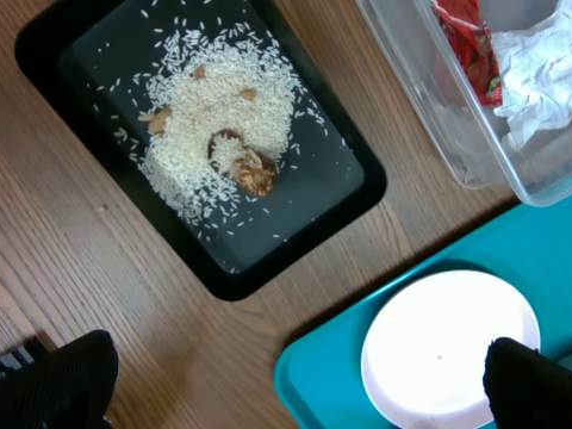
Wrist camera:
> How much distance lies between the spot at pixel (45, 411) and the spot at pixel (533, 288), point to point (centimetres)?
44.5 cm
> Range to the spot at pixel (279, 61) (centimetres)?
33.7 cm
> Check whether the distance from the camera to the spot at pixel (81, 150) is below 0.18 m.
no
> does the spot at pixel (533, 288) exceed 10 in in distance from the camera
yes
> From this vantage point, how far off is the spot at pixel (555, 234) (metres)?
0.381 m
